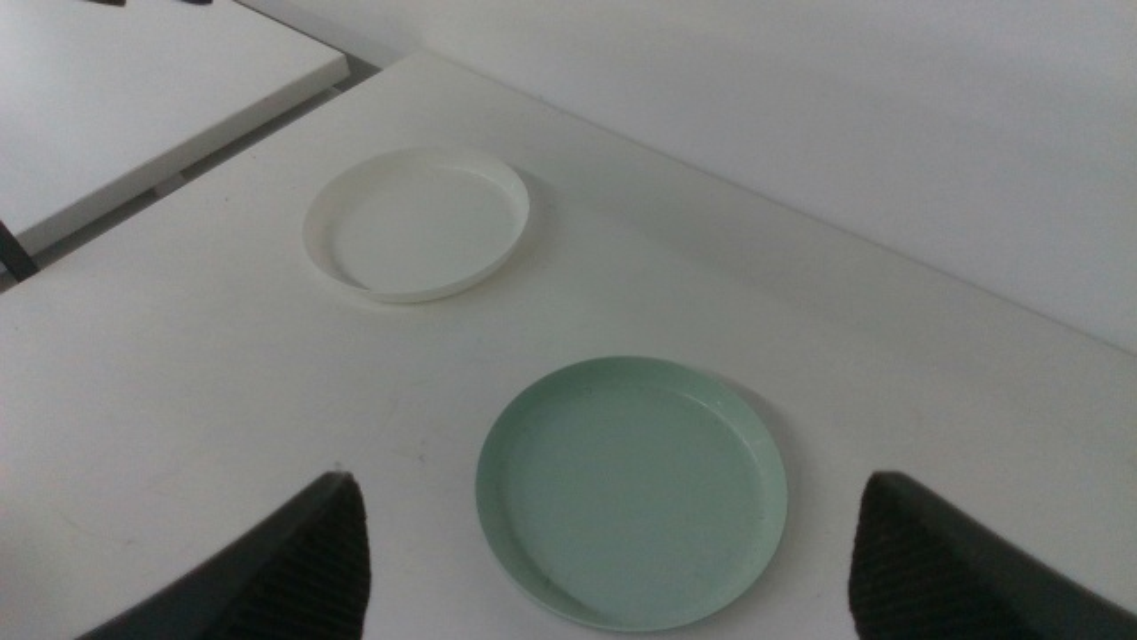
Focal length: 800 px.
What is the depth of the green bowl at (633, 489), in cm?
48.3
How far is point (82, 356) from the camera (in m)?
0.60
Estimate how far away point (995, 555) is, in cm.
9.0
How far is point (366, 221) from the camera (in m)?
0.68
